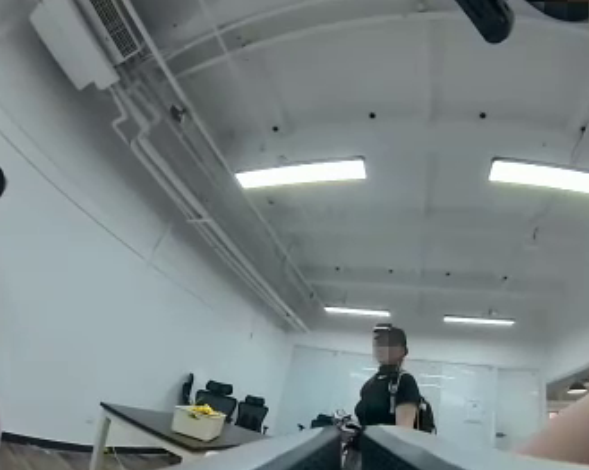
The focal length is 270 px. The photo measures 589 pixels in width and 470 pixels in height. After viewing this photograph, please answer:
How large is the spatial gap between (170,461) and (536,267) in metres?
5.982

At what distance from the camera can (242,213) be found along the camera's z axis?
4275 millimetres

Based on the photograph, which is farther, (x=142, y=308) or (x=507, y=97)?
(x=142, y=308)

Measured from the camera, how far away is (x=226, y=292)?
14.071 ft

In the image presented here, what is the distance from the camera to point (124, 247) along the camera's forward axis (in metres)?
2.823

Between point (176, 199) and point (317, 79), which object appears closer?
point (317, 79)

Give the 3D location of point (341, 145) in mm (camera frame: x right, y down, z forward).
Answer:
(486, -1002, 2995)

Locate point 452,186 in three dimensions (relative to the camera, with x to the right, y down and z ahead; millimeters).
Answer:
(1812, -645, 2890)

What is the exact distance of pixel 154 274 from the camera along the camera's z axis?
10.344 ft

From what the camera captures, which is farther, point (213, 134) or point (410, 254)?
point (410, 254)

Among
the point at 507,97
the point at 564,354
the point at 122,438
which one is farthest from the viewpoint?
the point at 564,354

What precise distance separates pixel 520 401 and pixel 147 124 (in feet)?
22.501

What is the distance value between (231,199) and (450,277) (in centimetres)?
392.5

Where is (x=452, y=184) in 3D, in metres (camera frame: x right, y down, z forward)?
(1.798, -0.662, 2.870)

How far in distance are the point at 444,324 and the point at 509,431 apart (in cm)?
251.0

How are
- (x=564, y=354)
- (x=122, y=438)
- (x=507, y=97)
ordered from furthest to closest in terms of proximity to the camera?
1. (x=564, y=354)
2. (x=122, y=438)
3. (x=507, y=97)

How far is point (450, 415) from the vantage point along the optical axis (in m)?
3.633

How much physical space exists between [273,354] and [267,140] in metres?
4.135

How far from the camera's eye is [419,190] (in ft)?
10.228

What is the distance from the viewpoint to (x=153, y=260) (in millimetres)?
3145

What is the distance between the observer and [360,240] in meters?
4.267

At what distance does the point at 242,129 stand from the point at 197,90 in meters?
0.645

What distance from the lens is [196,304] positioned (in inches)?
145.58
